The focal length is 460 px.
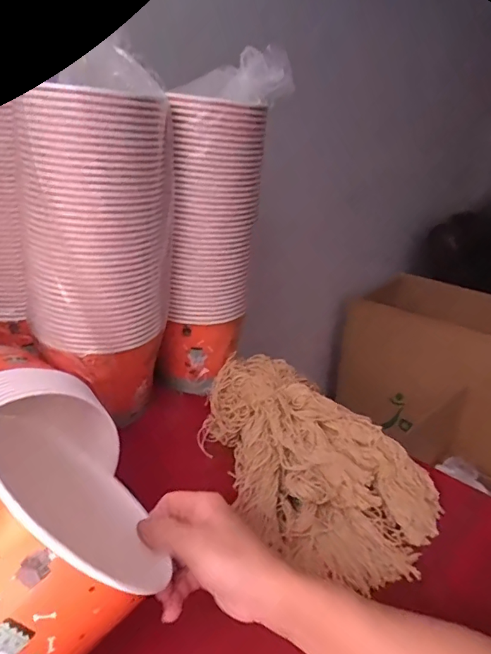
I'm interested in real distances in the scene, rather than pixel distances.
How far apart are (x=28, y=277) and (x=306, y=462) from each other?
40.5cm

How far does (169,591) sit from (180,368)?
403 millimetres

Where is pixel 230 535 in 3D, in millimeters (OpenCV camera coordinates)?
(-11, 157, 349)

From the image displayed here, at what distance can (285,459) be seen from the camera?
54.5cm

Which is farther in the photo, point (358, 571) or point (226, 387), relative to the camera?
point (226, 387)

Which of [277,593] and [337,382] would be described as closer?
[277,593]

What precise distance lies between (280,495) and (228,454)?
0.121m

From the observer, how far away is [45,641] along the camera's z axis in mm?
259

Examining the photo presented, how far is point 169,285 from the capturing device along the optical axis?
0.648 metres

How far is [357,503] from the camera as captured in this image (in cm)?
51.9

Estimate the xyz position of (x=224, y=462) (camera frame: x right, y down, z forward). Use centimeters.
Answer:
(-2.8, 17.9, 61.1)

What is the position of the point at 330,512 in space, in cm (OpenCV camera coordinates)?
(9.3, 20.4, 50.9)

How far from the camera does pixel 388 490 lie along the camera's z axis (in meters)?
0.547

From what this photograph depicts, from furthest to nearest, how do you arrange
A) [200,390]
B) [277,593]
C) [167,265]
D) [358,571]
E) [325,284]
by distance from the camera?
1. [325,284]
2. [200,390]
3. [167,265]
4. [358,571]
5. [277,593]

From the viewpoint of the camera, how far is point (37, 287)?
56.5 cm

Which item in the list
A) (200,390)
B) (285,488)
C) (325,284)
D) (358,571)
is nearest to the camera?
(358,571)

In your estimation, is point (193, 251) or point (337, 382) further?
point (337, 382)

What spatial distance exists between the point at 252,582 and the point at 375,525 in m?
0.229

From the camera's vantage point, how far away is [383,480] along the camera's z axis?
55.2 centimetres

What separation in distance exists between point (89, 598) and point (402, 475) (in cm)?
40.5

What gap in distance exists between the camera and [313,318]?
174.0 cm

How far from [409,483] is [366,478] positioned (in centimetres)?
5.5

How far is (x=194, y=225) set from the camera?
629 millimetres
